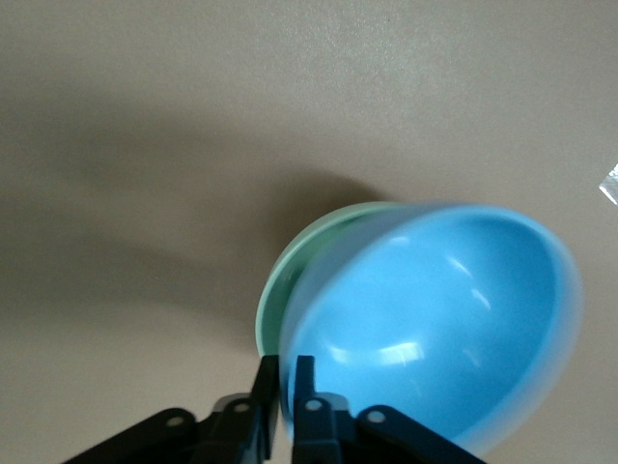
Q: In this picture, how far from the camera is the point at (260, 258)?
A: I'd say 0.238 m.
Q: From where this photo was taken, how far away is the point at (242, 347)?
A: That's 0.262 m.
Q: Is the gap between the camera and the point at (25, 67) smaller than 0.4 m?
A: yep
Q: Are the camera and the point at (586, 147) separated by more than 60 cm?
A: nope
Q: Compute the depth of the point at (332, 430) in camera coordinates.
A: 0.101 m from the camera.
